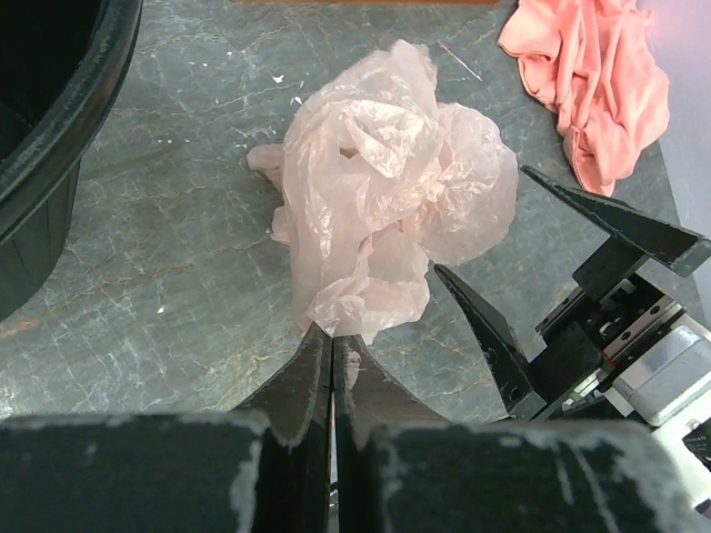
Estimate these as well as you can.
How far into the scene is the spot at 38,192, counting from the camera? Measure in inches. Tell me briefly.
I'd estimate 3.7 inches.
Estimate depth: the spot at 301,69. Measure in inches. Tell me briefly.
Maybe 17.3 inches.
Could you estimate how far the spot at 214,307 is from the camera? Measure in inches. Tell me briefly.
The depth is 14.4 inches.
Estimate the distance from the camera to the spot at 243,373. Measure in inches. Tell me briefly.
It's about 14.5 inches away.
